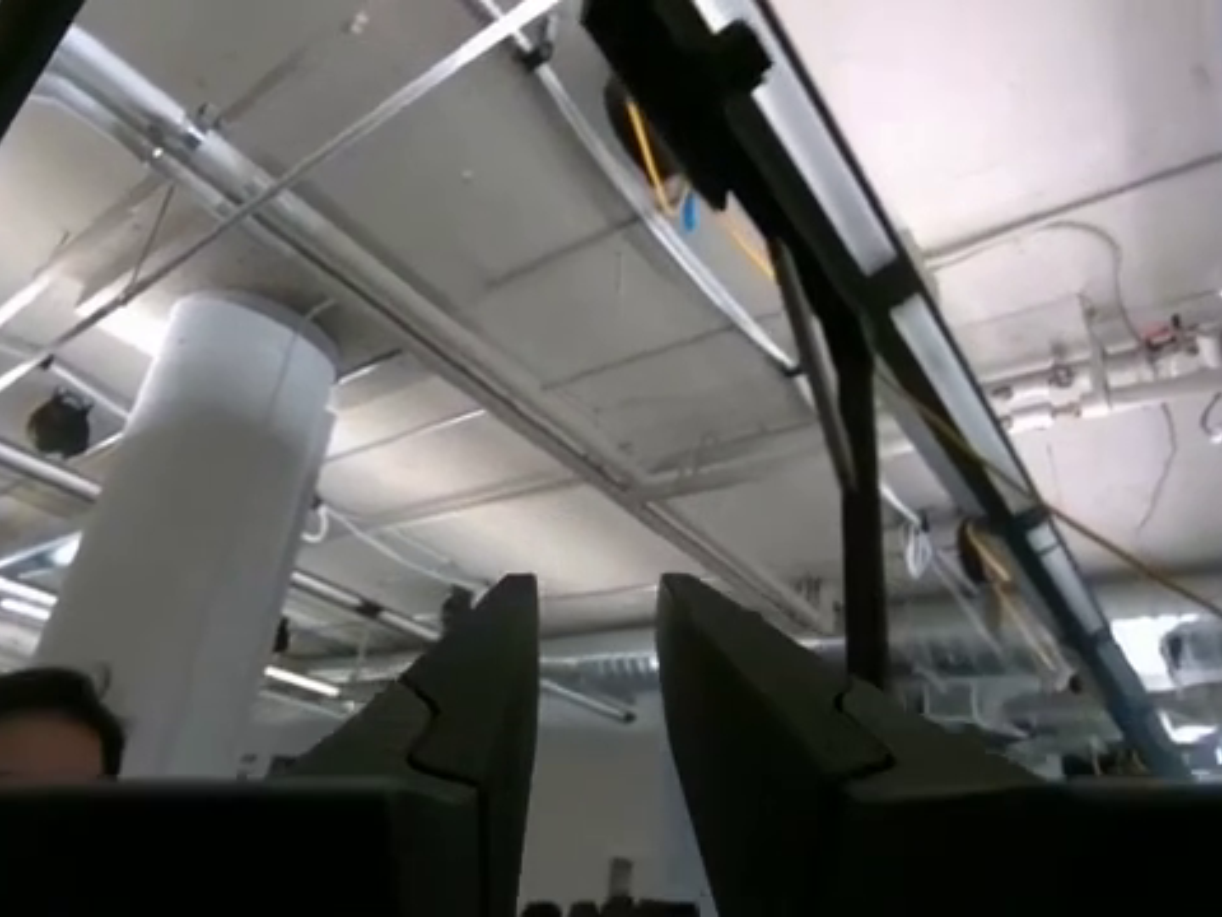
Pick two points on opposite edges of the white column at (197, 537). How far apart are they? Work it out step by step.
Real size ≈ 68.8 cm
Endpoints: (94, 506), (292, 566)
Size in the image = √((292 − 94)² + (566 − 506)²) = 207 px
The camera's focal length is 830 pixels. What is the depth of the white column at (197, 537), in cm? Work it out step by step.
Distance from the camera = focal length × real size ÷ size in the image = 830 × 68.8 ÷ 207 = 275.9 cm
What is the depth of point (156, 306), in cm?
320.0
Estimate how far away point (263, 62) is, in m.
2.177
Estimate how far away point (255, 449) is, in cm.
292.3
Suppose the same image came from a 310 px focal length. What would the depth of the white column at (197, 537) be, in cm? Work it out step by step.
Distance from the camera = focal length × real size ÷ size in the image = 310 × 68.8 ÷ 207 = 103.0 cm
